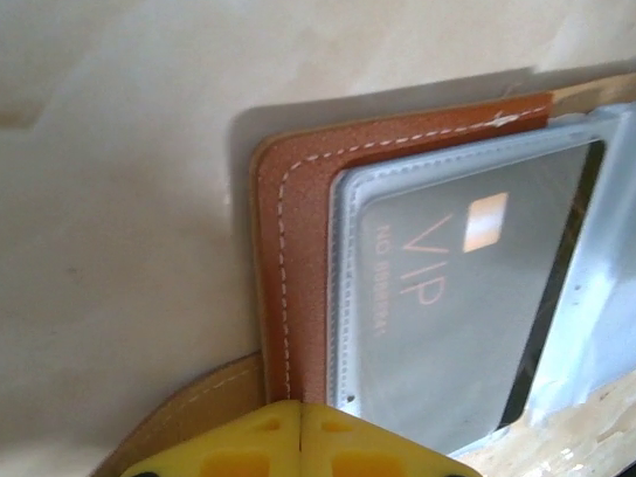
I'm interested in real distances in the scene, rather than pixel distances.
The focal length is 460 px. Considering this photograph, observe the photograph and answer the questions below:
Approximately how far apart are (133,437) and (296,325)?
0.036 m

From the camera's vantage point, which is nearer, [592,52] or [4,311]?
[4,311]

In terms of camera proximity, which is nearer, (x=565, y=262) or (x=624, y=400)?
(x=565, y=262)

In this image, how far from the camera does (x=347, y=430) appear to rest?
77mm

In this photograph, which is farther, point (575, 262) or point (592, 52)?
point (575, 262)

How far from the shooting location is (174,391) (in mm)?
81

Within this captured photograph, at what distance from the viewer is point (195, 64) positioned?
5.8 cm

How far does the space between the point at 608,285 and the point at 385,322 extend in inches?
3.04

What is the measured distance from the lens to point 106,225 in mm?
61

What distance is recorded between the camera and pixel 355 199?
73 mm

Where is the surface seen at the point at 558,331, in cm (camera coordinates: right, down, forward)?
(6.6, 2.5, 12.7)

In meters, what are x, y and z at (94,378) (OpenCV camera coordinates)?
(-0.036, 0.022, 0.071)

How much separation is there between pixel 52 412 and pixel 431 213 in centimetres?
7.2

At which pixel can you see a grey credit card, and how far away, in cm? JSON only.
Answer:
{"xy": [446, 290], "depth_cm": 9.4}

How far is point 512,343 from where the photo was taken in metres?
0.118

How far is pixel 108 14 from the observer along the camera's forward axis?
0.051 meters

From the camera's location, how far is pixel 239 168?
0.221ft

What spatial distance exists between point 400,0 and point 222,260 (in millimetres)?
47
